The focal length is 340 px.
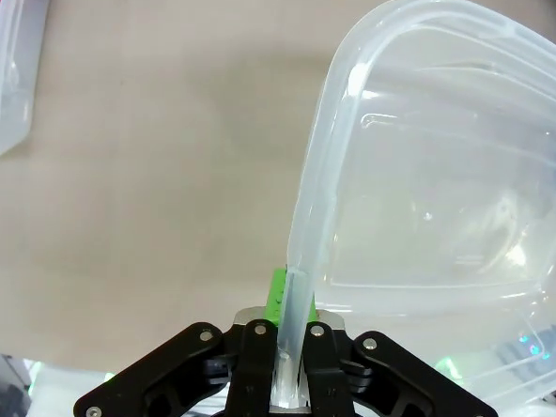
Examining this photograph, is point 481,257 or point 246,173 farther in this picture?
point 481,257

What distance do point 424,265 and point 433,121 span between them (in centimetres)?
15.4

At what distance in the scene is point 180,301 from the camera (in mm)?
339

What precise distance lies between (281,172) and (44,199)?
235 millimetres

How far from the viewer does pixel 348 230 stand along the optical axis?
32.0 centimetres

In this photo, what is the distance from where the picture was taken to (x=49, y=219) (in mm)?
286

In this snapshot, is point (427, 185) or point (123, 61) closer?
point (123, 61)

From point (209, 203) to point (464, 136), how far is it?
0.261 m

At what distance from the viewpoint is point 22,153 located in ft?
0.855

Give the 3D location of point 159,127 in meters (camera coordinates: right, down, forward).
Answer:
(-0.104, -0.071, 0.281)

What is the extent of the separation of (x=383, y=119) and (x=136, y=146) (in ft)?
0.731

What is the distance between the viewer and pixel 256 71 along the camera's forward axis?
0.281 m

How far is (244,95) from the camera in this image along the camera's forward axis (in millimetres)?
285

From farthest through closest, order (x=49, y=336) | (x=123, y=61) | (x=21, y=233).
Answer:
(x=49, y=336)
(x=21, y=233)
(x=123, y=61)

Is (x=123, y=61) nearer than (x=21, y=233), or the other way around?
(x=123, y=61)

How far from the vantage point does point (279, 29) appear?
271 mm

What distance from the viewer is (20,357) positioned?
33.0cm

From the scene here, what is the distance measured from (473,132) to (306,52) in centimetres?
18.7

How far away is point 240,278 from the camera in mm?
342

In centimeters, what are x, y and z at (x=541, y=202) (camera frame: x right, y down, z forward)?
(34.0, -0.8, 34.6)

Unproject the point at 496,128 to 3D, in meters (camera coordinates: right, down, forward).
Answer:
(0.234, -0.085, 0.305)

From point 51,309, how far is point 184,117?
0.871ft

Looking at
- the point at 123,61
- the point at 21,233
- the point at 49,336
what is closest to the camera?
the point at 123,61
